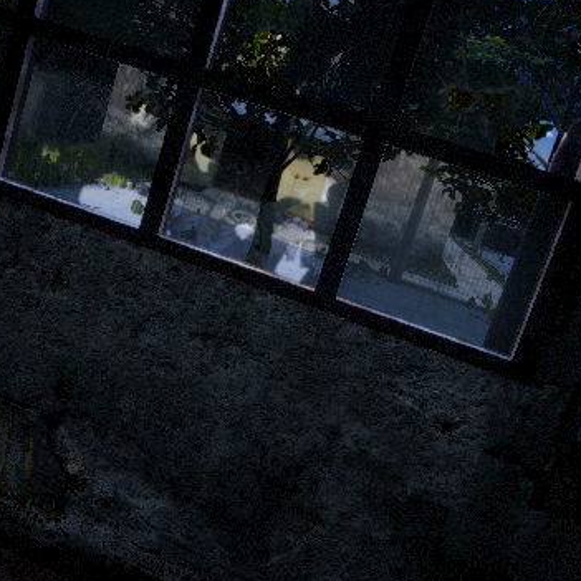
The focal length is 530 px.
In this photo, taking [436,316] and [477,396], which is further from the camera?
[436,316]

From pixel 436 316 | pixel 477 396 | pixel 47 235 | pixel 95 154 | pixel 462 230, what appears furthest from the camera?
pixel 462 230

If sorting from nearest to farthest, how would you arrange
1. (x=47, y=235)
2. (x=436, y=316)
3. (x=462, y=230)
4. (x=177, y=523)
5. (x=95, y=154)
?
(x=47, y=235)
(x=177, y=523)
(x=436, y=316)
(x=95, y=154)
(x=462, y=230)

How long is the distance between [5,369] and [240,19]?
6.16 metres

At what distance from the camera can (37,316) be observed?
13.0 ft

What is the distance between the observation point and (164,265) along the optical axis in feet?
12.1

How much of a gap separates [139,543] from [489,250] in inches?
1921

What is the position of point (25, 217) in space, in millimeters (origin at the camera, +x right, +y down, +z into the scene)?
(-1907, -543, 3811)

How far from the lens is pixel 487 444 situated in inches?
139

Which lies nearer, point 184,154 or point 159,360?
point 184,154

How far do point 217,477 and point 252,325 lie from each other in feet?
3.71

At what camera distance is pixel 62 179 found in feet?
58.2

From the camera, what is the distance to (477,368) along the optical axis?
3.44 metres

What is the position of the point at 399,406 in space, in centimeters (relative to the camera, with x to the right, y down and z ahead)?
(72, 73, 359)

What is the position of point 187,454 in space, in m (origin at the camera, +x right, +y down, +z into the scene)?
(-0.72, 1.12, 3.95)

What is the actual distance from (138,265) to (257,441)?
1.47 metres

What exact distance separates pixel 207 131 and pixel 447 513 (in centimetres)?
2407

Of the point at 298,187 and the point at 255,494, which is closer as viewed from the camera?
the point at 255,494

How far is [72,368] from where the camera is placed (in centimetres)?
399

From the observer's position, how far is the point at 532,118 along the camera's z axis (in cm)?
796

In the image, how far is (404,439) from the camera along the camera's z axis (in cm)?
363

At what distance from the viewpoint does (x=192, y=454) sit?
3.95m

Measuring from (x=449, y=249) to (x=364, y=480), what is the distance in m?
36.9
